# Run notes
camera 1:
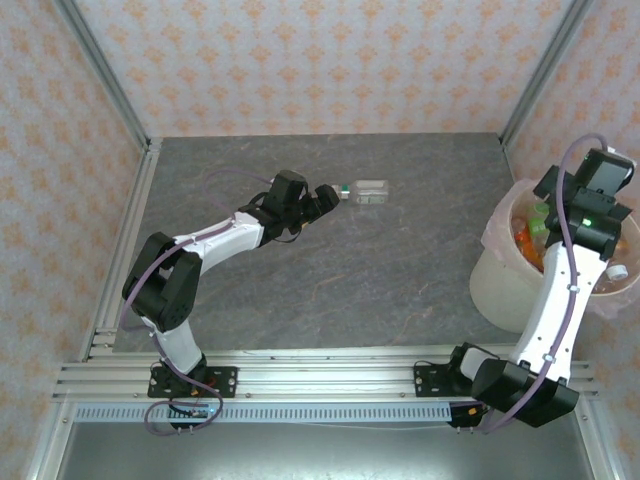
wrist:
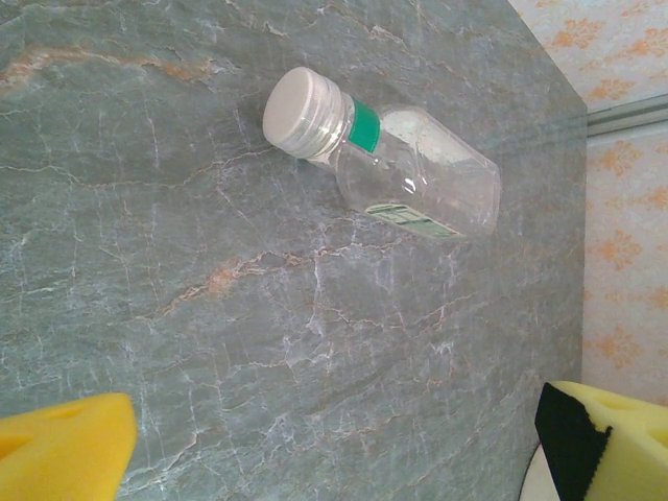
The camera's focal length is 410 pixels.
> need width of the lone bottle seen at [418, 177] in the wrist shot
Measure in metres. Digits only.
0.064
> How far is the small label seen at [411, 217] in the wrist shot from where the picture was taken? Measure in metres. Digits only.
0.250
